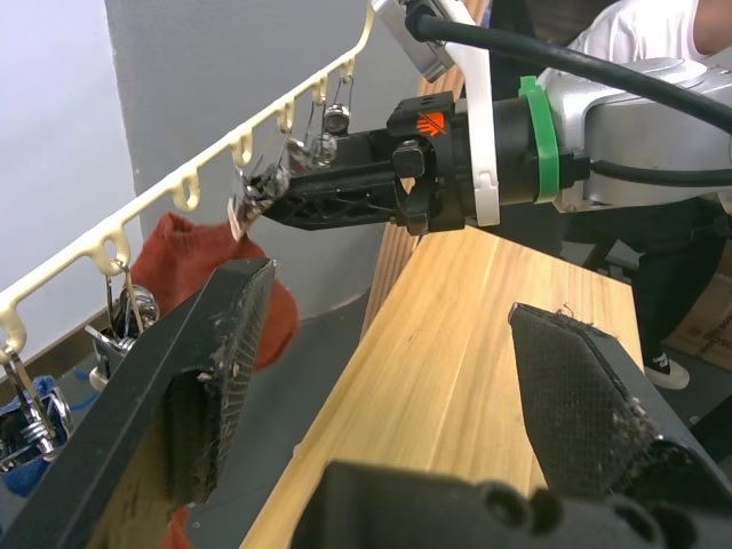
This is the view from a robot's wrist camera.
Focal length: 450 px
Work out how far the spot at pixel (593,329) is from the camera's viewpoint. Around 8.4 centimetres.
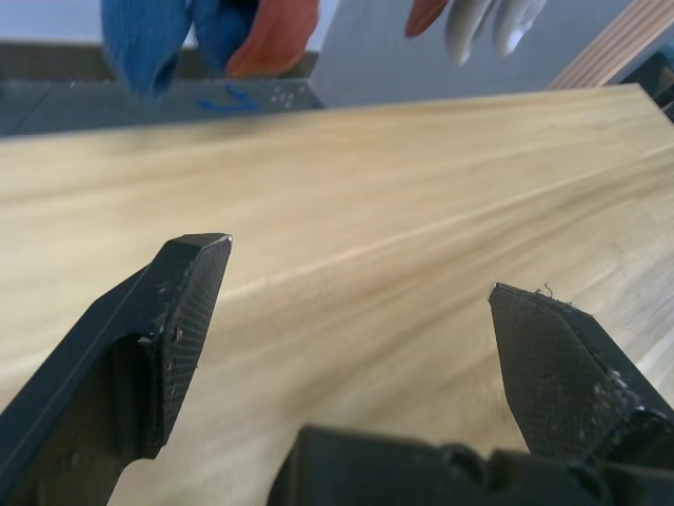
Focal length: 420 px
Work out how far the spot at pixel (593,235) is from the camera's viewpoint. Around 32.4 centimetres.
